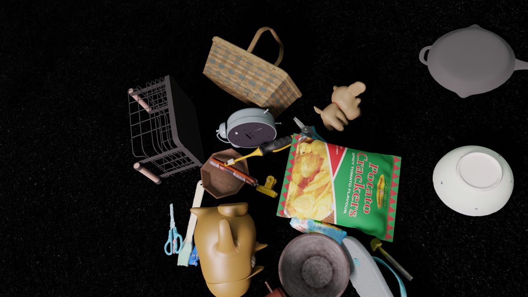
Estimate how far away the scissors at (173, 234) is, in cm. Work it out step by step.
Edge pixels: (172, 203), (165, 253)
Real size across the line of sight ≈ 12.6 cm
Apparent size = √((172 - 165)² + (253 - 203)²) = 50 px
Focal length ≈ 380 px
Depth = focal length · real size / apparent size = 380 · 12.6 / 50 = 95.8 cm
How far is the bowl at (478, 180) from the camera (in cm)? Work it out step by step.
Edge pixels: (432, 180), (513, 180)
Real size across the line of sight ≈ 17.0 cm
Apparent size = 513 - 432 = 81 px
Depth = focal length · real size / apparent size = 380 · 17.0 / 81 = 79.8 cm
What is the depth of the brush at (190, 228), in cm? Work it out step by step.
Edge pixels: (202, 181), (180, 265)
Real size across the line of sight ≈ 21.6 cm
Apparent size = √((202 - 180)² + (265 - 181)²) = 87 px
Depth = focal length · real size / apparent size = 380 · 21.6 / 87 = 94.3 cm
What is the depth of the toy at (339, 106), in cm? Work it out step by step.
Edge pixels: (323, 123), (365, 85)
Real size across the line of sight ≈ 13.8 cm
Apparent size = √((365 - 323)² + (123 - 85)²) = 57 px
Depth = focal length · real size / apparent size = 380 · 13.8 / 57 = 92.0 cm
